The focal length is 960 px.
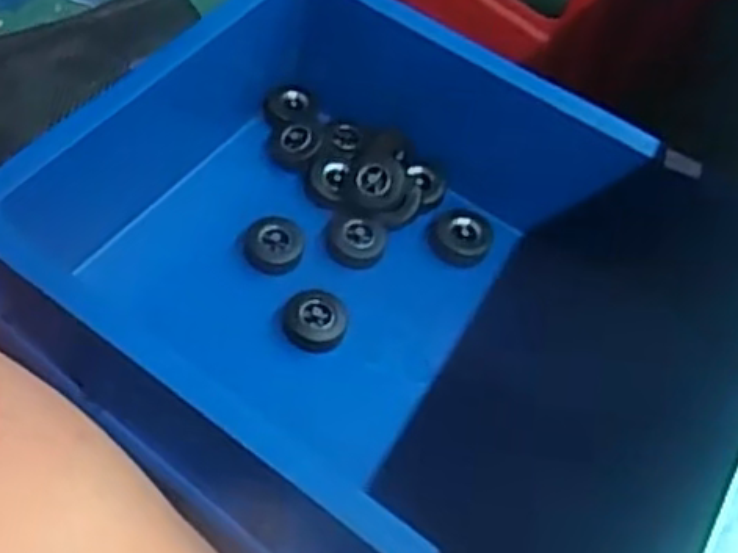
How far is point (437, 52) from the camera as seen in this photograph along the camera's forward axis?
63.6 centimetres

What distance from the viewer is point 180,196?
2.169 feet

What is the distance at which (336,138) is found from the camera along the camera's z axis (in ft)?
2.242

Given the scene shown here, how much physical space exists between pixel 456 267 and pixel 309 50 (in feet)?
0.596

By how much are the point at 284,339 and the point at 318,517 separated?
0.616 feet

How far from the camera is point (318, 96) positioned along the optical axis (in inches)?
27.57

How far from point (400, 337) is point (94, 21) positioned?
0.936ft

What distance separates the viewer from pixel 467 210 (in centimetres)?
66.3

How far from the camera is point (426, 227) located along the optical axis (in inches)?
25.88

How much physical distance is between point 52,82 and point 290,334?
0.215 m

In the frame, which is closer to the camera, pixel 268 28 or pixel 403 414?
pixel 403 414

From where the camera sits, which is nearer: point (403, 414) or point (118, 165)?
point (403, 414)

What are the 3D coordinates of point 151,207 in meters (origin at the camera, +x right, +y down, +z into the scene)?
(-0.150, -0.047, 0.648)

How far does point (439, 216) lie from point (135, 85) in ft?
0.746

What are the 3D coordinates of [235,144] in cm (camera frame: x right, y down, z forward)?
(-9.6, -9.6, 69.0)

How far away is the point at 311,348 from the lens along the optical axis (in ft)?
1.940

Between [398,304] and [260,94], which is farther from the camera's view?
[260,94]

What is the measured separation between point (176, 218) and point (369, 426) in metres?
0.195

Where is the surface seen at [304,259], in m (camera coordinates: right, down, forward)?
(-0.042, -0.011, 0.627)

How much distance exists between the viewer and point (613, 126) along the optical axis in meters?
0.598

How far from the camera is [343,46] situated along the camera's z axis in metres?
0.659
